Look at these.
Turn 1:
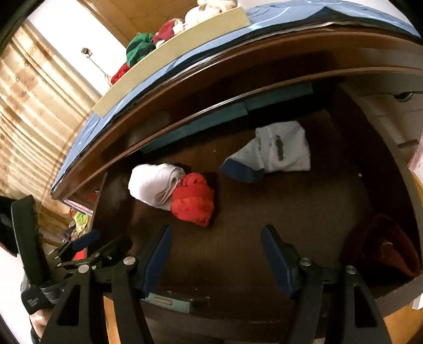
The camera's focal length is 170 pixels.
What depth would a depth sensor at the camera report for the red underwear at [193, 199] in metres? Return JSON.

{"estimate_m": 0.207}

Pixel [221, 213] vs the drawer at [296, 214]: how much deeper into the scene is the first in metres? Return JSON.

{"estimate_m": 0.048}

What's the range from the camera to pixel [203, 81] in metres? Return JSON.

{"estimate_m": 0.134}

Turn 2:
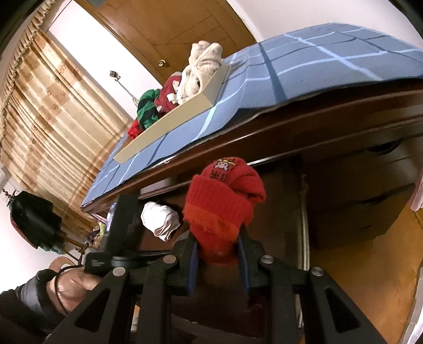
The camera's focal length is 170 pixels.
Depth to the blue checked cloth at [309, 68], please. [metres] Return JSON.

{"estimate_m": 0.156}

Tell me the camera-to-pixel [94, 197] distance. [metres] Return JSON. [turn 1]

{"estimate_m": 0.448}

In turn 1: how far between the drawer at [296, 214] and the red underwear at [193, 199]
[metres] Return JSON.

{"estimate_m": 0.128}

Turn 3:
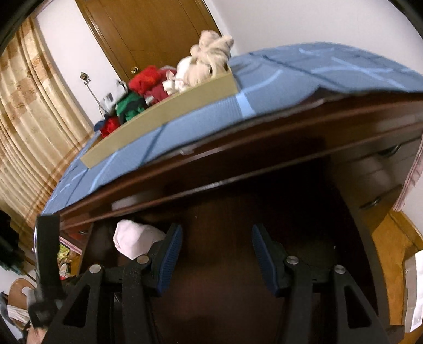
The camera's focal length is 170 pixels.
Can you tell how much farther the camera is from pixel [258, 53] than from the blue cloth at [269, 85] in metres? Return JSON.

{"estimate_m": 0.258}

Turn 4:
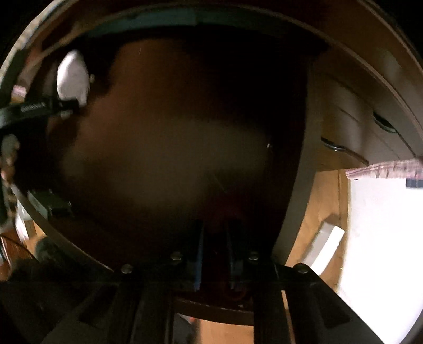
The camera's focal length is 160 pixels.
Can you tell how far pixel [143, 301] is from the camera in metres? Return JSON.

{"estimate_m": 0.047}

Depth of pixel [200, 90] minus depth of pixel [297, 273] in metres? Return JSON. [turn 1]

{"estimate_m": 0.083}

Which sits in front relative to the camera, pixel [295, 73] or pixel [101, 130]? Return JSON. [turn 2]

{"estimate": "pixel [295, 73]"}

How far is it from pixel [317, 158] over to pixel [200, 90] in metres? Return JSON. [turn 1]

{"estimate_m": 0.172}

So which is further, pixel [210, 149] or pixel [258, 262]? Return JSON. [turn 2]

{"estimate": "pixel [210, 149]"}

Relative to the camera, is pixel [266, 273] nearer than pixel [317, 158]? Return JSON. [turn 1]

{"estimate": true}

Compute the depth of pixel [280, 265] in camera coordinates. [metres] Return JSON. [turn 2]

{"estimate_m": 0.065}

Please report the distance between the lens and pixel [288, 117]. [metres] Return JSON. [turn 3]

{"estimate_m": 0.120}

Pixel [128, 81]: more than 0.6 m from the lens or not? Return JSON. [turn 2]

{"estimate": true}

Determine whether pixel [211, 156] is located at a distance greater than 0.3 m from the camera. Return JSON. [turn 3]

{"estimate": false}

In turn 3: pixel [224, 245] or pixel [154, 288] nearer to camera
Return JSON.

{"estimate": "pixel [154, 288]"}

